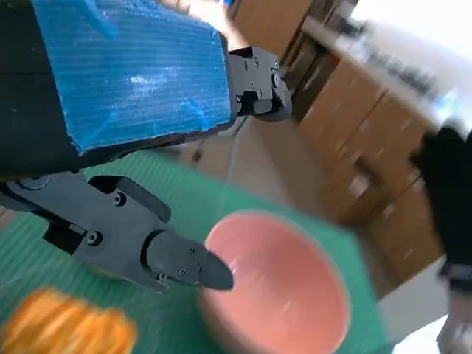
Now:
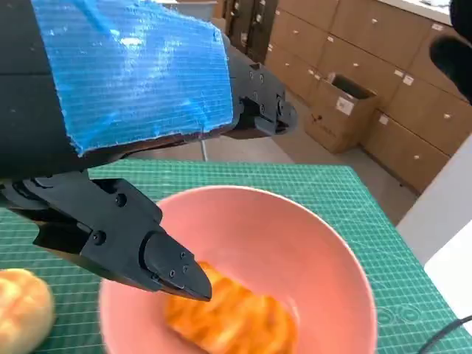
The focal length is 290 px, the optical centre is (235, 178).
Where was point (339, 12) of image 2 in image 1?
[380, 105]
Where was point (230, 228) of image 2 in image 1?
[266, 248]
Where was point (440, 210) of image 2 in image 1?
[415, 303]
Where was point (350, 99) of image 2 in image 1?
[365, 181]
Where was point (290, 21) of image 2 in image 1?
[336, 96]
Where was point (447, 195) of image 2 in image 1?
[424, 292]
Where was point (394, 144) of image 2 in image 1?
[392, 234]
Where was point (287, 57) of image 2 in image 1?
[323, 124]
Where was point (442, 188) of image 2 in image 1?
[422, 285]
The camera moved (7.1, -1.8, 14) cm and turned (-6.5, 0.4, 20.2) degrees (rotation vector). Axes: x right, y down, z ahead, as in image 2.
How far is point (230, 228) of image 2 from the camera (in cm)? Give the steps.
Match in image 1: (266, 248)
Lens distortion: small
Without the rotation = (266, 248) rotated by (6.5, -0.4, -20.2) degrees = (280, 200)
Parallax in x = 280 - 230 = 50 px
Pixels from centre = 280 - 235 = 45 px
Depth = (focal length * move right - pixels from centre * move ahead) / parallax = (290 * 7.1 - 45 * 14) / 50 = (2059 - 630) / 50 = 1429 / 50 = 28.6 cm
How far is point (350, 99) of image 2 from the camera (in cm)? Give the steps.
Match in image 1: (365, 181)
Lens distortion: small
Without the rotation = (365, 181) rotated by (6.5, -0.4, -20.2) degrees = (352, 103)
Parallax in y = 103 - 99 = 4 px, too small to triangulate
Estimated depth: about 157.8 cm
